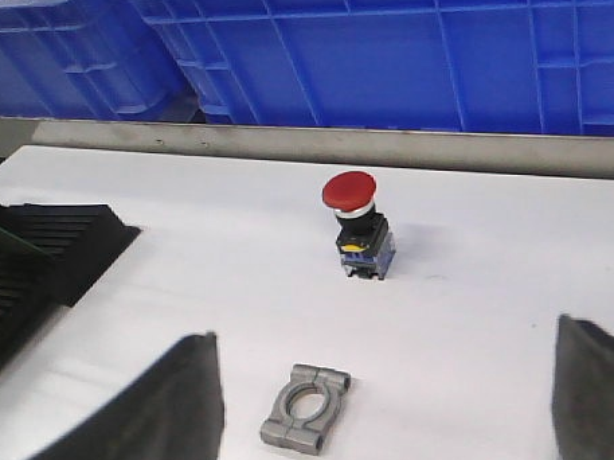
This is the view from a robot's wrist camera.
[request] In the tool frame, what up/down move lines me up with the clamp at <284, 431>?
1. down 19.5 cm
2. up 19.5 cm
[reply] 1
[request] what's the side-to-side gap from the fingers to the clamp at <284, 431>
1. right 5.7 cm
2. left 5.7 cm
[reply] 2
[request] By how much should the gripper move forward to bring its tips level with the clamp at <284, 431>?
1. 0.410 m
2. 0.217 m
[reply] 2
